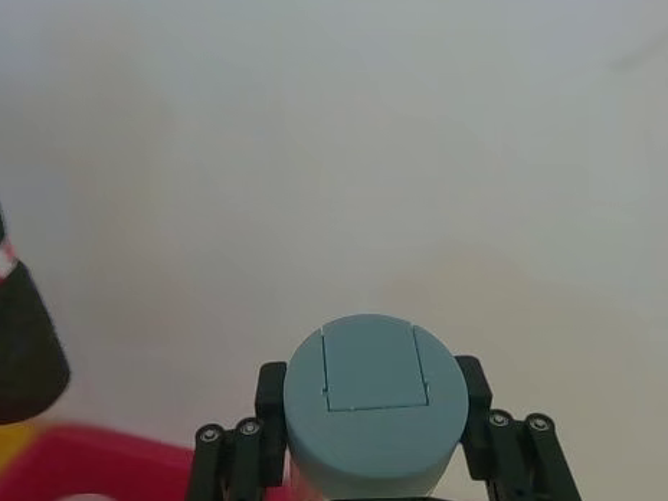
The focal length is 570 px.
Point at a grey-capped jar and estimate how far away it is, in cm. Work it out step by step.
Location: (373, 415)
Opposite edges: (284, 414), (467, 398)
Size in pixels = √((467 - 284)² + (414 - 398)²) = 184 px
True size ≈ 4.9 cm
Distance = focal length × true size / size in pixels = 570 × 4.9 / 184 = 15.2 cm
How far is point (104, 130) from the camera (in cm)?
31.1
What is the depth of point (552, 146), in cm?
25.8
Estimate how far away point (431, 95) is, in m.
0.26
